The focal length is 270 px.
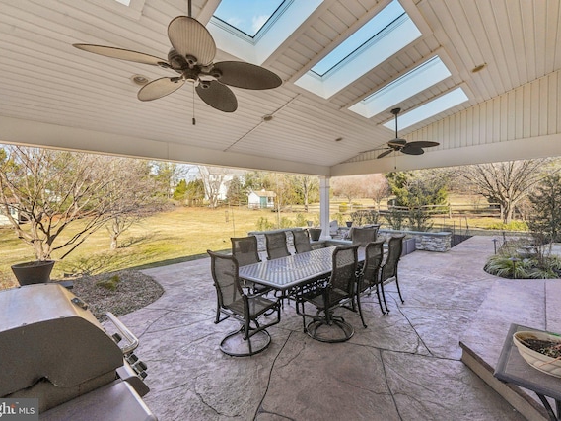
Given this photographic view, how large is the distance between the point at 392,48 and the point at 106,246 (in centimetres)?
680

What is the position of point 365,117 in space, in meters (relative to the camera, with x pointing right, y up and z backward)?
(1.80, 1.97, -5.63)

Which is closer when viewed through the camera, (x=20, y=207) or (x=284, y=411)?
(x=284, y=411)

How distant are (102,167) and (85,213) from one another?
1011 mm

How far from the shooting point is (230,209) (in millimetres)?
8701

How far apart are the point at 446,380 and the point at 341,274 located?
49.4 inches

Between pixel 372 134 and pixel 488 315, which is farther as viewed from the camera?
pixel 372 134

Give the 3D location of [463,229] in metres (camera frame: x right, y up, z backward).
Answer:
(6.40, -0.65, -9.18)

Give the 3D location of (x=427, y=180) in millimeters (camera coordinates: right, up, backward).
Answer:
(5337, 1077, -9575)

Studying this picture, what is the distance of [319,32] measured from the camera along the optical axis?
3105 millimetres

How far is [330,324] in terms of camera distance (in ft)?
10.6

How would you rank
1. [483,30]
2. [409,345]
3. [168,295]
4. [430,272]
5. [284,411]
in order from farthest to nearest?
[430,272], [168,295], [483,30], [409,345], [284,411]

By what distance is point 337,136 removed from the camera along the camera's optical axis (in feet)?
21.1

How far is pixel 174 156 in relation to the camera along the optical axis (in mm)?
5252

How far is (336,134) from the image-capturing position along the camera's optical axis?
629 cm

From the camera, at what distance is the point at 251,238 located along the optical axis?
3855mm

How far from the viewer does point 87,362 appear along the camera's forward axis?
901mm

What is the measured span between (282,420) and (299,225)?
836cm

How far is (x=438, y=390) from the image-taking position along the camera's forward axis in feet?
6.88

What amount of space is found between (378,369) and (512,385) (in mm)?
949

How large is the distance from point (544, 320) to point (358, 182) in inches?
381

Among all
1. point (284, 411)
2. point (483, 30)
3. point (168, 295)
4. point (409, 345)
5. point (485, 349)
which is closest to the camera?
point (284, 411)

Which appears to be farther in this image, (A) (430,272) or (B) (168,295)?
(A) (430,272)
